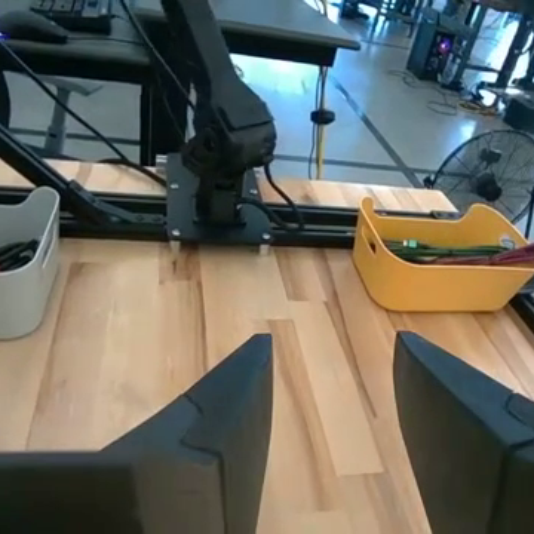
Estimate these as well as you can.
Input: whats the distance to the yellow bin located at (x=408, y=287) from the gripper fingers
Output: 16.8 inches
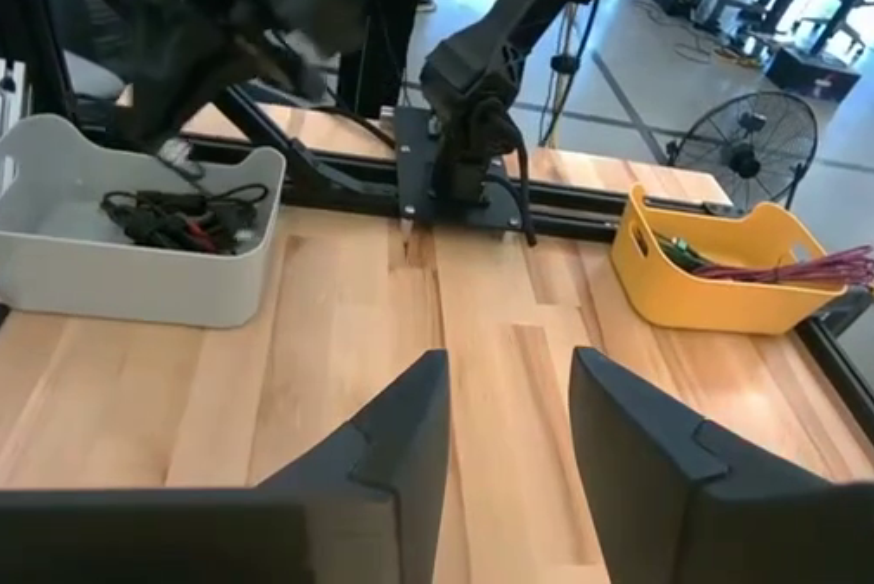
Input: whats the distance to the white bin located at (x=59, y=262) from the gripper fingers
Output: 14.2 inches
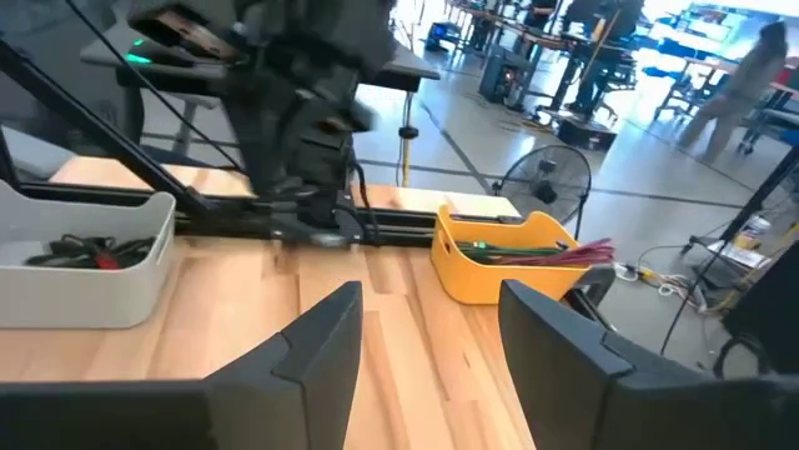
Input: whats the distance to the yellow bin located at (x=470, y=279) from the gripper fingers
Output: 16.1 inches
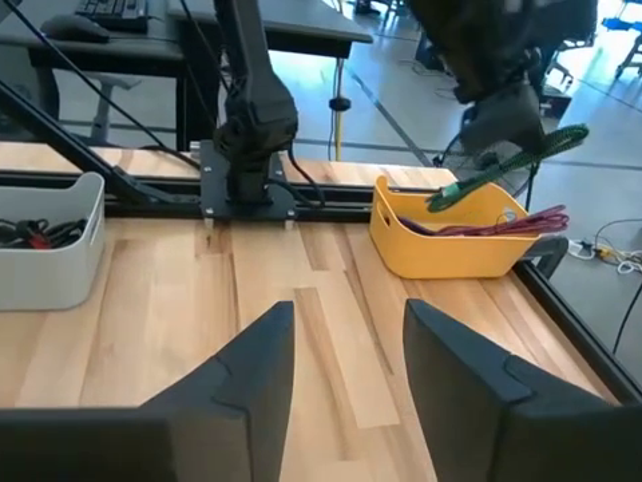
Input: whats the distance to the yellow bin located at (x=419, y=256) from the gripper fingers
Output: 16.8 inches
